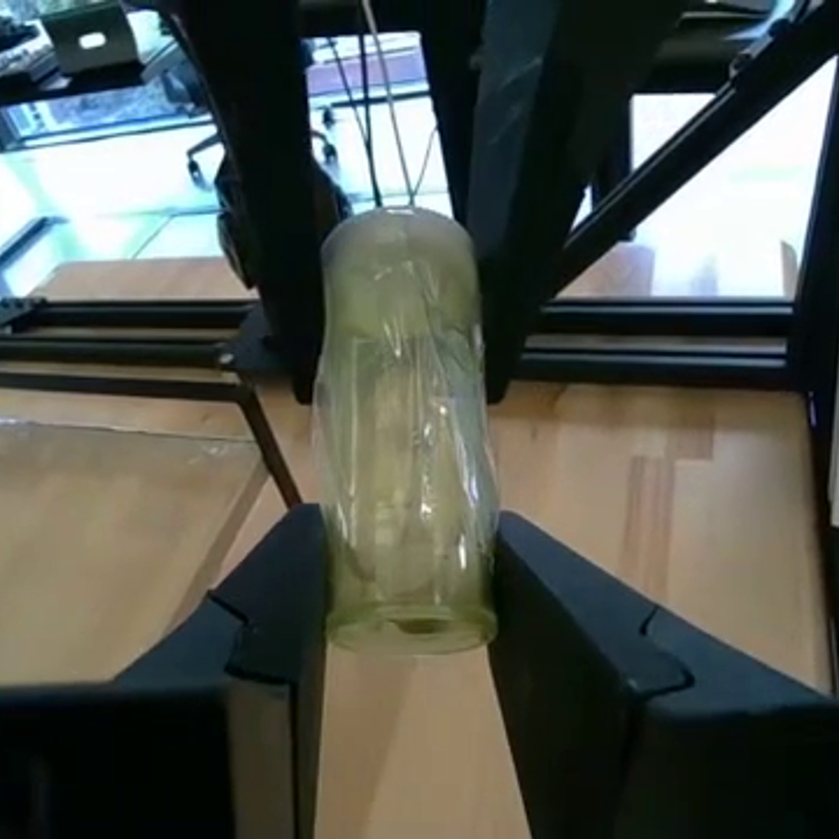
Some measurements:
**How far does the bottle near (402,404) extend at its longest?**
6.7 centimeters

